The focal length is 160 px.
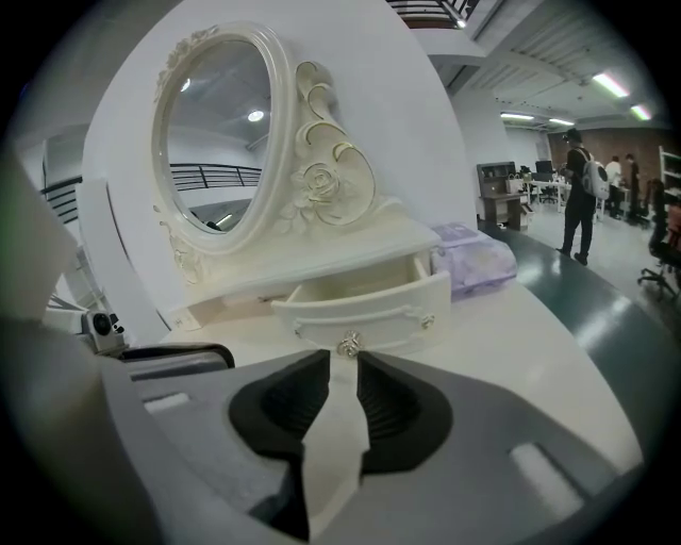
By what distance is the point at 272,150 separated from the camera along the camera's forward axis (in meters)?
0.224

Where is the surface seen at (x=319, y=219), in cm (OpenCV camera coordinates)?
(-4.1, -9.6, 28.1)

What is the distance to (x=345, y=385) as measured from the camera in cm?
14.0

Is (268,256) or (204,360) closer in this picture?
(204,360)

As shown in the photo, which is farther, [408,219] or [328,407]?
[408,219]

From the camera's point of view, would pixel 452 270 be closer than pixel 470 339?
No

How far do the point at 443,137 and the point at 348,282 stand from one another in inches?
12.17

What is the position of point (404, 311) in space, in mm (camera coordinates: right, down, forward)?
(49, 30, 119)

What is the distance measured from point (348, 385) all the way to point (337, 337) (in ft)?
0.167

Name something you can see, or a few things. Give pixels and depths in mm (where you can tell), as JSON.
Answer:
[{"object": "oval mirror", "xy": [206, 133]}, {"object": "drawer", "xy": [362, 310], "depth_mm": 127}, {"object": "small knob", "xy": [349, 344]}, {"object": "purple pack", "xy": [478, 258], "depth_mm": 155}, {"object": "white desk", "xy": [552, 342]}]

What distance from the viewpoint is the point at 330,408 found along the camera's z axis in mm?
122

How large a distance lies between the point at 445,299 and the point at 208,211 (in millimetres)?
5311

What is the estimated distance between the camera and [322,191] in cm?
23.9

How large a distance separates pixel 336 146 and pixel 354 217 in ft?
0.405

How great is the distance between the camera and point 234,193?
13.410 ft

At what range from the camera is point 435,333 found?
12.8cm

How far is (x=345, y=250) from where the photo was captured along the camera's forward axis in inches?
8.04

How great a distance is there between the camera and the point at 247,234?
0.308 meters
